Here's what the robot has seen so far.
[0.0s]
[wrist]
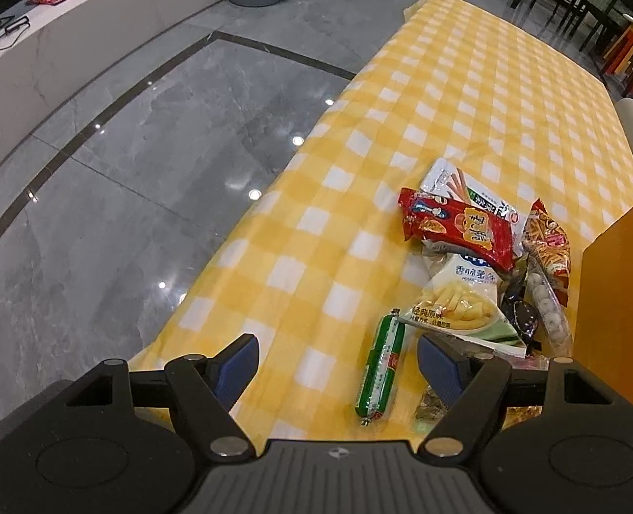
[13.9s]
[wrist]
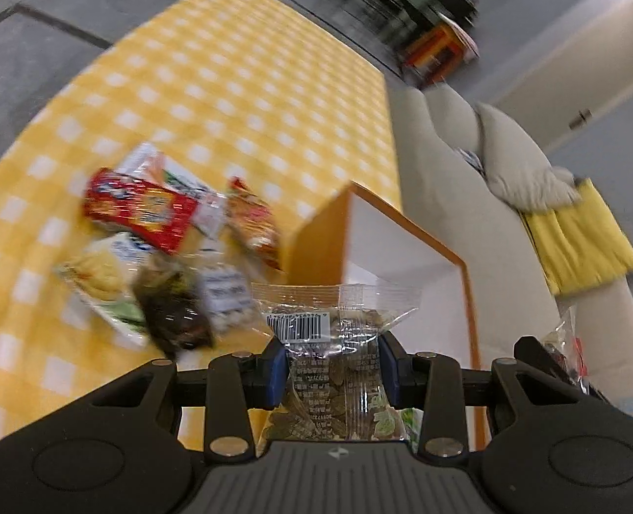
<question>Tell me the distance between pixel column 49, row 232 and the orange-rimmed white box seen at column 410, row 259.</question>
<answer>approx. 0.434 m</answer>
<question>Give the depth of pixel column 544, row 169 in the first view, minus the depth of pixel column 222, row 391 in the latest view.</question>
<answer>0.359 m</answer>
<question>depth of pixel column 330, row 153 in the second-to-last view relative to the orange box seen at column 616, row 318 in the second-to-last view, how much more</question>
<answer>approx. 0.121 m</answer>
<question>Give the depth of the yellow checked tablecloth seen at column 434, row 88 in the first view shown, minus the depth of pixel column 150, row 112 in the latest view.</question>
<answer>0.074 m</answer>
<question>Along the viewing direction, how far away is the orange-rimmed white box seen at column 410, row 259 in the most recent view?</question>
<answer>approx. 0.484 m</answer>
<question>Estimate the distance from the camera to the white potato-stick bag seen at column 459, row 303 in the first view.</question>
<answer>approx. 0.261 m</answer>
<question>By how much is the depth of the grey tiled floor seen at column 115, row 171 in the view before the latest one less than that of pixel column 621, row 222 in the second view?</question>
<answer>0.279 m</answer>
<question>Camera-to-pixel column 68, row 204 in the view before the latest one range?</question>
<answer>approx. 0.748 m</answer>
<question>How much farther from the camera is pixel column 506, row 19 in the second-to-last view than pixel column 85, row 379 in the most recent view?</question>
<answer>1.762 m</answer>
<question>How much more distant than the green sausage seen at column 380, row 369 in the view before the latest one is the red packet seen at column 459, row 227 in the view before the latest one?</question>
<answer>approx. 0.059 m</answer>
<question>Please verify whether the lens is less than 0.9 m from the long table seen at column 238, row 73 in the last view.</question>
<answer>yes</answer>
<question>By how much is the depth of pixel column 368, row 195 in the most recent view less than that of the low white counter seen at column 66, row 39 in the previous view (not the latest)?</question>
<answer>0.394 m</answer>
